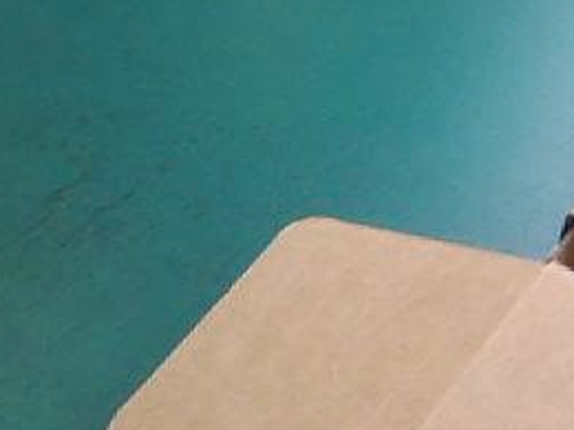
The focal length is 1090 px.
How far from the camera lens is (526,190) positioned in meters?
0.54

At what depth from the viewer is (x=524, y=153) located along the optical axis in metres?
0.56

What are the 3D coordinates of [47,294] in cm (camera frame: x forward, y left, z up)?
(49.7, 10.7, -3.6)

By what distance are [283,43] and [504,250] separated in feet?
0.64

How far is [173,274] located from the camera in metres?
0.51

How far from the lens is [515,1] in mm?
659

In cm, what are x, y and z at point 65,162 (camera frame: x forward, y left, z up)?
(56.0, 11.0, 2.6)

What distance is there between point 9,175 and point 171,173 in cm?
7.8

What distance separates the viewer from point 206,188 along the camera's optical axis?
54.6 cm

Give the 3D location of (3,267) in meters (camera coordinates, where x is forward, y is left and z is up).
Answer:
(0.509, 0.128, -0.025)

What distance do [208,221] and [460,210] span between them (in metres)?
0.12

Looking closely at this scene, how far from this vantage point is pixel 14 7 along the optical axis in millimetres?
655

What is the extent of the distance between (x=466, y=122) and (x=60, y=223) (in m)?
0.22

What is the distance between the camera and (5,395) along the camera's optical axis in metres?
0.46

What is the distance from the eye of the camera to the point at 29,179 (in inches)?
21.70

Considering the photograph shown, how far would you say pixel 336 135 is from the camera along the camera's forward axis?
22.62 inches
